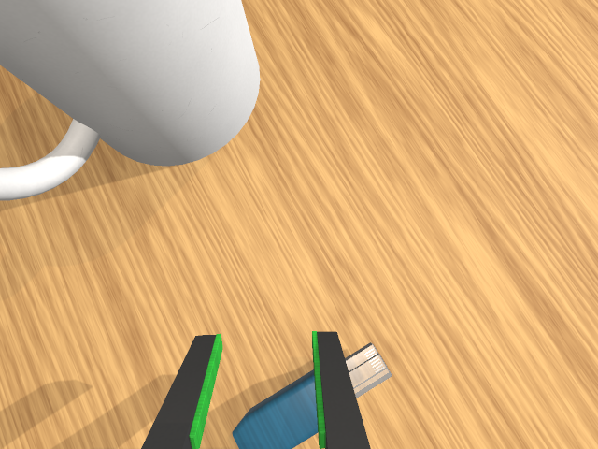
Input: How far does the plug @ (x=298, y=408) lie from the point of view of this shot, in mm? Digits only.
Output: 122
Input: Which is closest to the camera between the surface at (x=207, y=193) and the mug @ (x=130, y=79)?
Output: mug @ (x=130, y=79)
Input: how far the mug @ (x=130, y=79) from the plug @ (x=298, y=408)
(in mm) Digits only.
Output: 109
